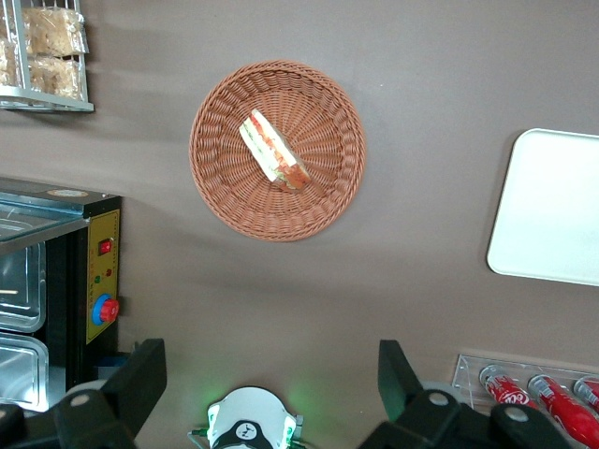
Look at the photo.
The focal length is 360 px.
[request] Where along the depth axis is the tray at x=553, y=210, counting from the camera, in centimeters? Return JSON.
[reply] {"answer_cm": 65.1}
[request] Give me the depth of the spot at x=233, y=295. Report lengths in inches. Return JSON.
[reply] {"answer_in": 28.3}
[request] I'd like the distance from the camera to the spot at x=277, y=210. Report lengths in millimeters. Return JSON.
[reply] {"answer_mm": 661}
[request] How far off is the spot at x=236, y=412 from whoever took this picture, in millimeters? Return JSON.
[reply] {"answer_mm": 694}
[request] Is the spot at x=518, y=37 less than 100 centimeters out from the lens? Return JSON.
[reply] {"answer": true}
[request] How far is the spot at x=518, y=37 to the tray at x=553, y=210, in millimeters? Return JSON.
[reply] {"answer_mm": 304}
